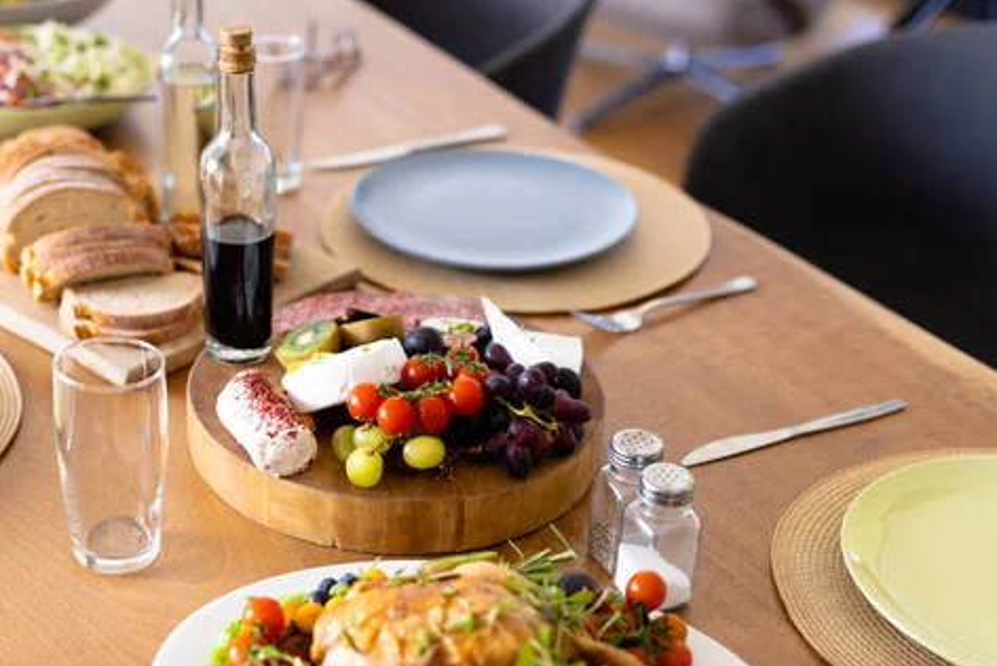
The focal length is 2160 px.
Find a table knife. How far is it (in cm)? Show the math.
Position in the image: (786, 434)
Endpoints: (681, 461), (903, 402)
Size in the image = sqrt((903 - 681)**2 + (461 - 402)**2) = 230 px
Real size ~ 18.5 cm
Distance from the camera = focal length * real size / size in the image = 2160 * 18.5 / 230 = 173.7 cm
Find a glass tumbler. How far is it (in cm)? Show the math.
Position in the image: (113, 451)
Endpoints: (106, 339), (117, 574)
Size in the image = sqrt((117 - 106)**2 + (574 - 339)**2) = 235 px
Real size ~ 17.1 cm
Distance from the camera = focal length * real size / size in the image = 2160 * 17.1 / 235 = 157.2 cm
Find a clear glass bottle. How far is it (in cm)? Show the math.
Position in the image: (239, 212)
Endpoints: (235, 26), (239, 360)
Size in the image = sqrt((239 - 235)**2 + (360 - 26)**2) = 334 px
Real size ~ 26.8 cm
Distance from the camera = focal length * real size / size in the image = 2160 * 26.8 / 334 = 173.3 cm
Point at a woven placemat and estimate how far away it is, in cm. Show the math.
Position in the image: (560, 286)
Endpoints: (332, 252), (708, 244)
Size in the image = sqrt((708 - 332)**2 + (252 - 244)**2) = 376 px
Real size ~ 35.2 cm
Distance from the camera = focal length * real size / size in the image = 2160 * 35.2 / 376 = 202.2 cm
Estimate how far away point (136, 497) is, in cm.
159.9
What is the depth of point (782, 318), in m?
1.946
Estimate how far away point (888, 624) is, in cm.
156.1
